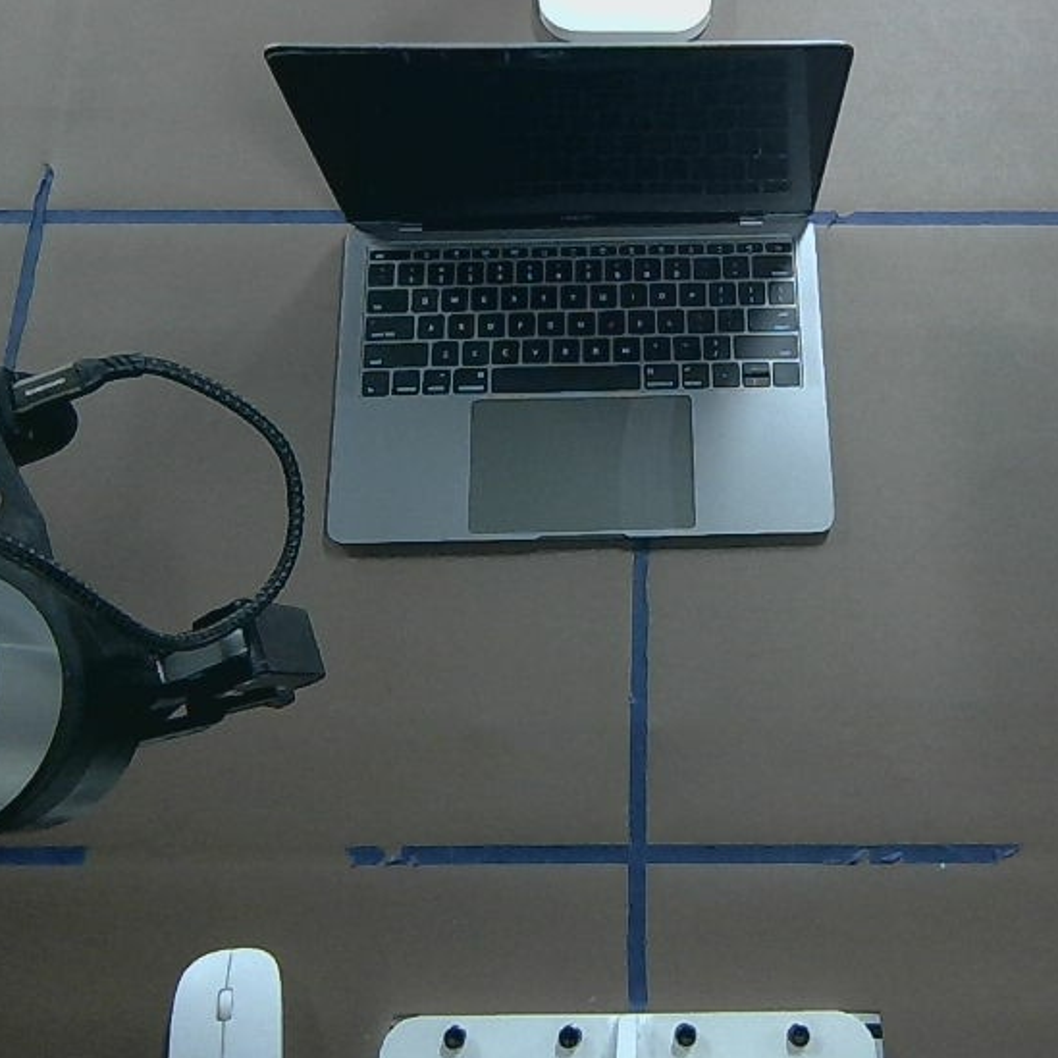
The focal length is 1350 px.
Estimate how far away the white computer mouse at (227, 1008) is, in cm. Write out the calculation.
True span ≈ 5.9 cm
Opposite edges: (170, 1008), (284, 1008)
Span in pixels = 284 - 170 = 114 px
Depth = focal length · true span / span in pixels = 1350 · 5.9 / 114 = 69.9 cm
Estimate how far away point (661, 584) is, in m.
0.810
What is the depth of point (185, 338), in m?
0.862
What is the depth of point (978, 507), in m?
0.827
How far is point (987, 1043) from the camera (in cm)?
72.6
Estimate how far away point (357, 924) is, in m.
0.742
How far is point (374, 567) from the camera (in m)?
0.814
